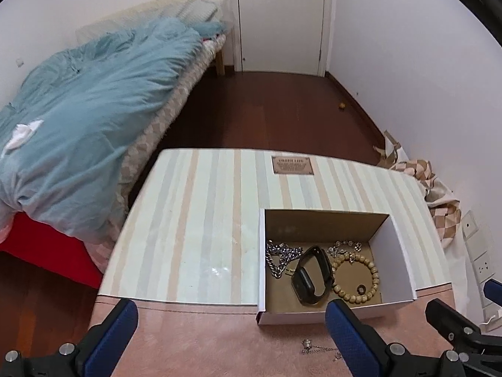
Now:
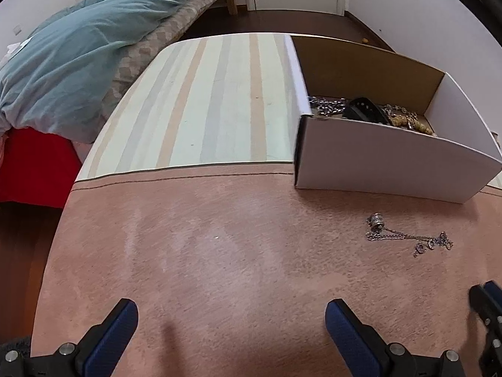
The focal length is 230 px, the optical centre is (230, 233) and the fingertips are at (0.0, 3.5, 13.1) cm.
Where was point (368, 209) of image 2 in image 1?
[304, 335]
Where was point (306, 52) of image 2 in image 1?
[273, 219]
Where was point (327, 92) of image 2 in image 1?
[289, 240]
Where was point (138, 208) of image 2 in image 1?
[156, 329]
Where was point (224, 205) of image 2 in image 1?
[213, 334]
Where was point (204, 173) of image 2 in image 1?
[199, 310]
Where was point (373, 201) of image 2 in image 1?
[308, 329]
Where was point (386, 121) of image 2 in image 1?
[328, 268]
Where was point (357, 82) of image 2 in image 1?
[313, 233]
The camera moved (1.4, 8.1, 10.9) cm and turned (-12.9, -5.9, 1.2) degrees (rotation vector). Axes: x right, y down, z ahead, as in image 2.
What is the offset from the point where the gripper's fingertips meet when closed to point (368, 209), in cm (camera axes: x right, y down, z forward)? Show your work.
Match in image 1: (304, 335)
Lens distortion: too large to triangulate
Estimated depth: about 14.6 cm
Right of the camera: about 10.1 cm
Down from the camera: about -1.7 cm
From the fingertips = (right, down, depth) - fingertips = (10.1, -1.7, 14.6) - (0.0, 3.5, 13.1) = (10.1, -5.2, 1.5) cm
Between the fingers? no
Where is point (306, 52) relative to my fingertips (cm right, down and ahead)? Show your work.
Match in image 1: (273, 219)
Lens distortion: too large to triangulate
Estimated depth: about 14.7 cm
Right of the camera: about 6.7 cm
Down from the camera: about -15.9 cm
From the fingertips = (right, down, depth) - fingertips = (6.7, -15.9, 14.7) - (0.0, 3.5, 13.1) = (6.7, -19.4, 1.6) cm
Between the fingers? no
